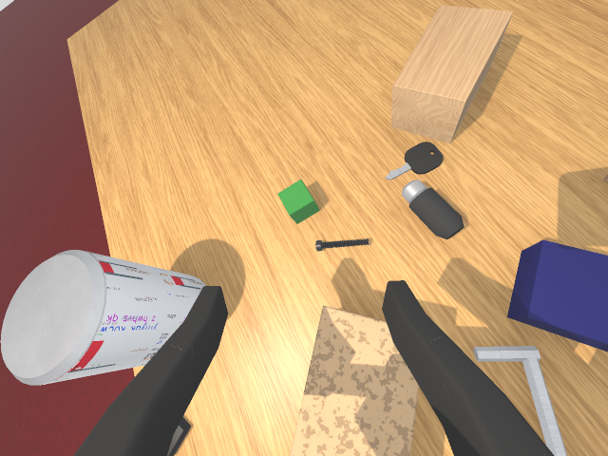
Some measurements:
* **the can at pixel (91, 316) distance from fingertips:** 115 mm
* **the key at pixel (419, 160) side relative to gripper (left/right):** right
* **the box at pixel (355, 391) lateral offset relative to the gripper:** right: 26 mm
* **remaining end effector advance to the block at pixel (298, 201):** 116 mm
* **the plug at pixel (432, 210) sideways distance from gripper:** right: 96 mm
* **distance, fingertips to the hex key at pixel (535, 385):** 157 mm
